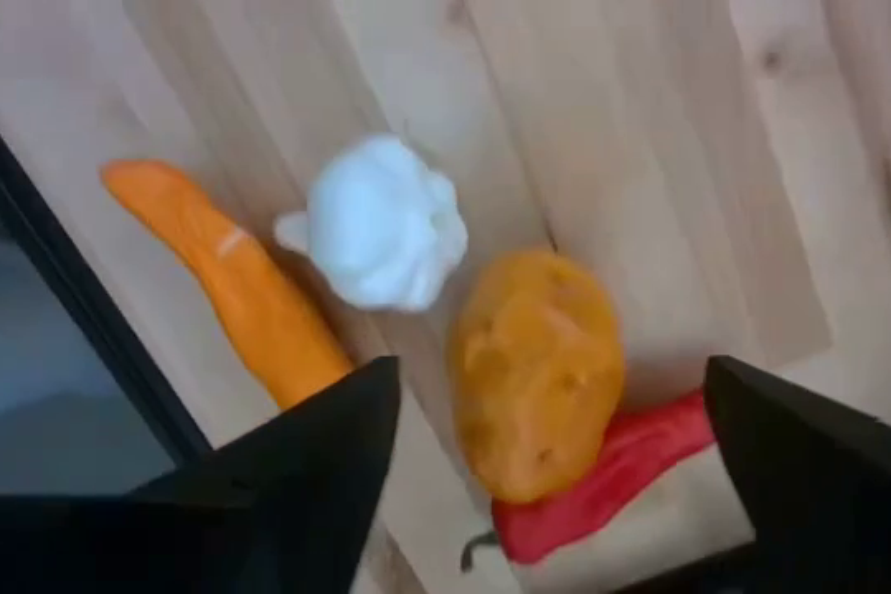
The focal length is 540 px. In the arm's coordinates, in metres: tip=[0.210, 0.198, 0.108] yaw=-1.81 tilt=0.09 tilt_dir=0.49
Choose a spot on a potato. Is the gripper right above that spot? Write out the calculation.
Potato: pixel (535, 372)
Where the gripper would land: (560, 280)
Offset right in the image ≈ -0.008 m
Offset up in the image ≈ -0.026 m
Image right, in the arm's axes = (cos(yaw), sin(yaw)) = (cos(-1.81), sin(-1.81)) = (-0.237, -0.972)
Image up, in the arm's axes = (-sin(yaw), cos(yaw)) = (0.972, -0.237)
Move = offset right × image right + offset up × image up = -0.008 × (-0.237, -0.972) + (-0.026) × (0.972, -0.237) = (-0.023, 0.014) m
Goal = tip + move = (0.210, 0.198) + (-0.023, 0.014) = (0.187, 0.212) m
Length of the move = √((-0.023)² + 0.014²) = 0.027 m
Lined up (within 0.02 m)? 0.027 ≥ 0.02, so no
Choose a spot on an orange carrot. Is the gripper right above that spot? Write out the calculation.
Orange carrot: pixel (238, 282)
Where the gripper would land: (560, 280)
Offset right in the image ≈ -0.117 m
Offset up in the image ≈ -0.004 m
Image right, in the arm's axes = (cos(yaw), sin(yaw)) = (cos(-1.81), sin(-1.81)) = (-0.237, -0.972)
Image up, in the arm's axes = (-sin(yaw), cos(yaw)) = (0.972, -0.237)
Move = offset right × image right + offset up × image up = -0.117 × (-0.237, -0.972) + (-0.004) × (0.972, -0.237) = (0.024, 0.115) m
Goal = tip + move = (0.210, 0.198) + (0.024, 0.115) = (0.234, 0.313) m
Length of the move = √(0.024² + 0.115²) = 0.117 m
Lined up (within 0.02 m)? 0.117 ≥ 0.02, so no
